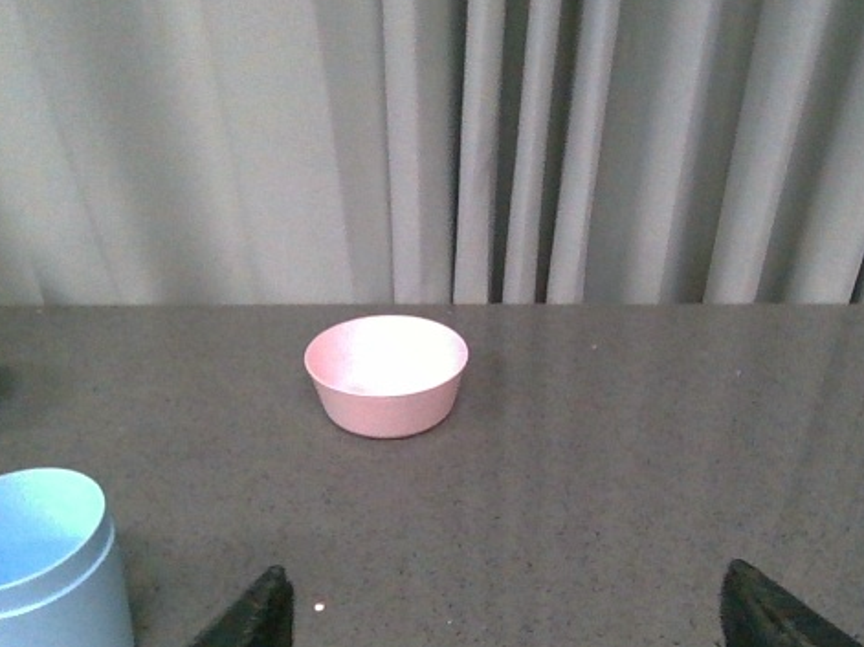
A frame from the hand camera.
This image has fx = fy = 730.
To be level with the cup at [17, 558], the gripper must still advance 19.2 centimetres.
The left-right offset of the cup at [17, 558] with respect to the end effector is 21.4 centimetres left.
